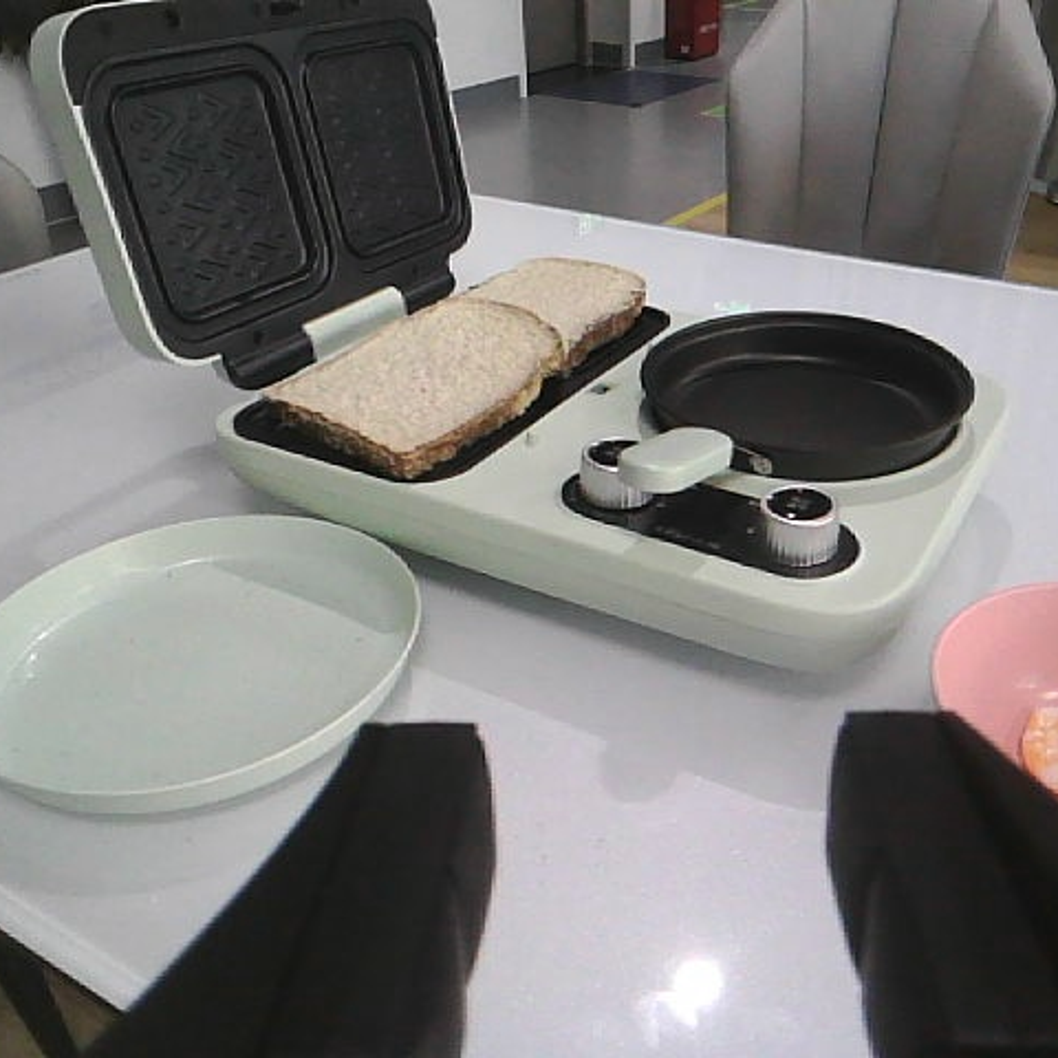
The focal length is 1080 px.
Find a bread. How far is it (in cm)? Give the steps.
Location: (448, 373)
Endpoints: (324, 441), (547, 325)
Apparent size = sqrt((547 - 324)^2 + (441 - 325)^2) = 251 px
Actual size: about 13.4 cm
Distance = focal length * actual size / apparent size = 1080 * 13.4 / 251 = 57.7 cm
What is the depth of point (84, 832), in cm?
39.1
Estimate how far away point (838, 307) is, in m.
0.837
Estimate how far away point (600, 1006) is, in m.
0.333
